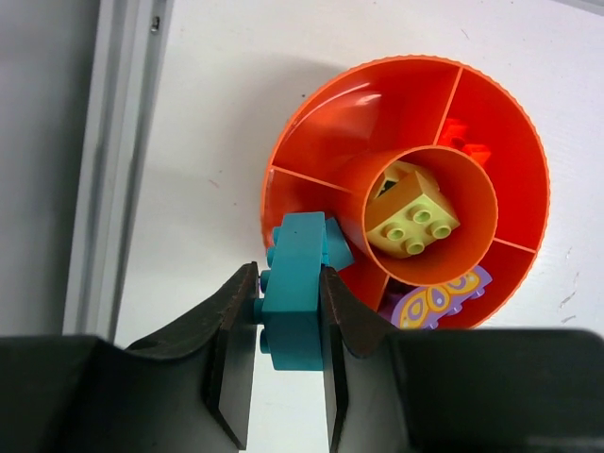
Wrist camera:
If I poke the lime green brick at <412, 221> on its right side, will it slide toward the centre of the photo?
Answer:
Yes.
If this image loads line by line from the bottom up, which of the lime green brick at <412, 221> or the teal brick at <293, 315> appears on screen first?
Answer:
The teal brick.
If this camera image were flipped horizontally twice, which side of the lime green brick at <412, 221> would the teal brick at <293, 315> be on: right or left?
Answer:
Left.
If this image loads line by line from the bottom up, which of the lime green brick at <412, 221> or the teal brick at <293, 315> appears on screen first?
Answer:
The teal brick.
